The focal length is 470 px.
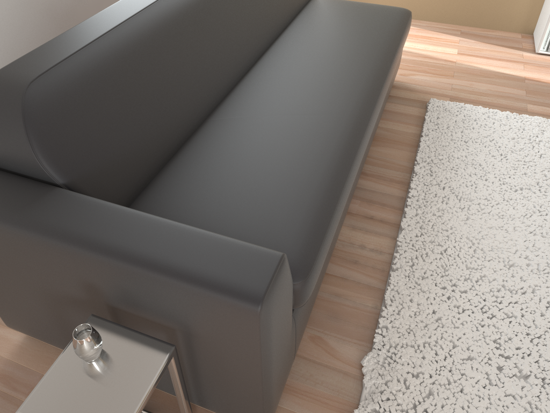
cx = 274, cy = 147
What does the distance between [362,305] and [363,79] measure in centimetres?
90

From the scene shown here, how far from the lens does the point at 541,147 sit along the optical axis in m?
2.33

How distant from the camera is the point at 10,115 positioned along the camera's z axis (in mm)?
1196

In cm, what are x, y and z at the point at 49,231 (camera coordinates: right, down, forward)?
(-52, 19, 108)

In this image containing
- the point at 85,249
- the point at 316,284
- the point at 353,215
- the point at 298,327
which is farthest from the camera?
the point at 353,215

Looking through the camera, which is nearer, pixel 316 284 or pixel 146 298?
pixel 146 298

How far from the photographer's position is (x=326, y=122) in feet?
5.66

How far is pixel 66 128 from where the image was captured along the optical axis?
1.25 meters

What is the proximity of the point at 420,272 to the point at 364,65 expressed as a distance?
90cm

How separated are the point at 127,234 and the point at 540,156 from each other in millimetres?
2005

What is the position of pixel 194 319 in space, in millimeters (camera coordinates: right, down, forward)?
(-176, 376, 1035)

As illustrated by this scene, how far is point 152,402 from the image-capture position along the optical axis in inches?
55.5

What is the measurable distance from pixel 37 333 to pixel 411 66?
2.54 meters

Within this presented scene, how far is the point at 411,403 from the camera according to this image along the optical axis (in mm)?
1368

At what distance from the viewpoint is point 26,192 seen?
1.19 meters

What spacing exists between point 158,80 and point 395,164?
1.24 metres

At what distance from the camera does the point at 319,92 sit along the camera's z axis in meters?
1.89

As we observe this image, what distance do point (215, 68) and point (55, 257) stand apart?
951 mm

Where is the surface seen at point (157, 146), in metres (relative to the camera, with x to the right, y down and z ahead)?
(-0.37, -0.01, 1.50)

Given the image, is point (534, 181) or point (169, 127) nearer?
point (169, 127)

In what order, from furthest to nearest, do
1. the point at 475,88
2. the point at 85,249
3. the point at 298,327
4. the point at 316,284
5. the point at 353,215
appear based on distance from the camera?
the point at 475,88, the point at 353,215, the point at 316,284, the point at 298,327, the point at 85,249

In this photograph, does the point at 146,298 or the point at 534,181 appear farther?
the point at 534,181

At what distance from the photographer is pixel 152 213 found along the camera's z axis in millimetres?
1370
